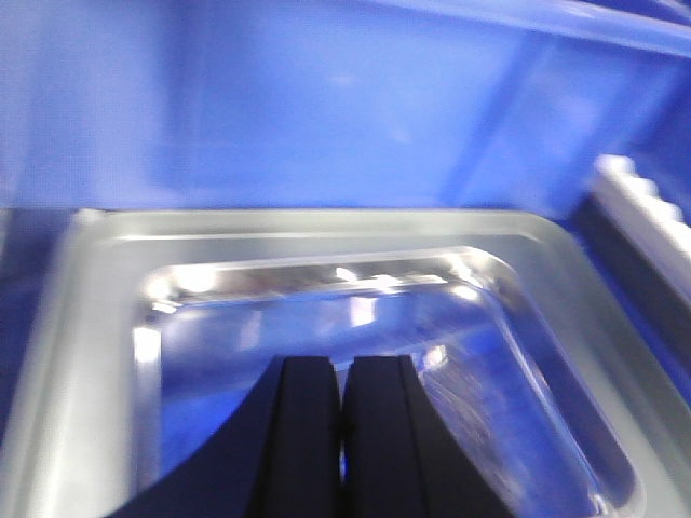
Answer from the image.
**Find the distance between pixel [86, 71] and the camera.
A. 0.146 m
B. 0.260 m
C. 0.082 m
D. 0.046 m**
B

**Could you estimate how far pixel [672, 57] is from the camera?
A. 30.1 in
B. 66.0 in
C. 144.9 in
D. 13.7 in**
D

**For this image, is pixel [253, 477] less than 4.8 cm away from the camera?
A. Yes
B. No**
B

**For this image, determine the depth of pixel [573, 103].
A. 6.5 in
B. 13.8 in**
B

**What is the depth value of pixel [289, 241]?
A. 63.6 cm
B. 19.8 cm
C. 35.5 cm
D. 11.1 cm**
C

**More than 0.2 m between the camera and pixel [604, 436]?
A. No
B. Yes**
B

